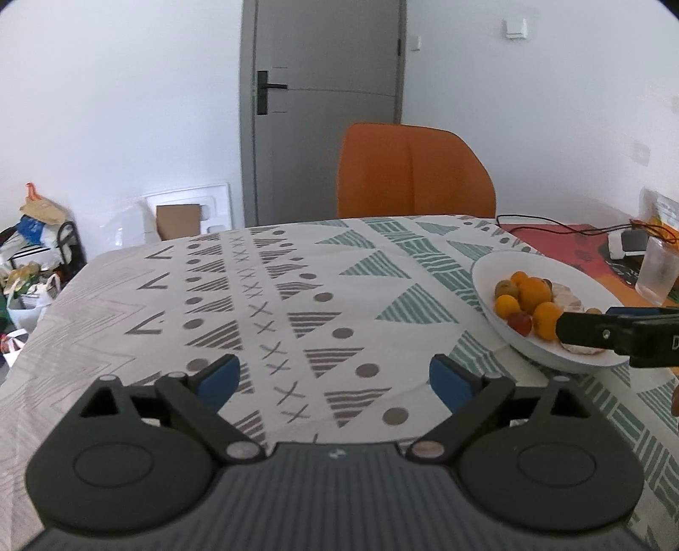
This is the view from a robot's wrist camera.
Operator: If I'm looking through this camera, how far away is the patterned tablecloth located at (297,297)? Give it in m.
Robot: 0.301 m
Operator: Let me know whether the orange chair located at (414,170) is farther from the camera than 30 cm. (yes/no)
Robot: yes
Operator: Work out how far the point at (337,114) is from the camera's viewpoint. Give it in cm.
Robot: 148.9 cm
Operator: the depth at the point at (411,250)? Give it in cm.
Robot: 40.5 cm
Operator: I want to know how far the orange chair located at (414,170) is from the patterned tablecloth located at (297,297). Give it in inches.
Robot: 24.7 in
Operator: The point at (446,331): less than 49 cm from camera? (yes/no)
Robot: yes
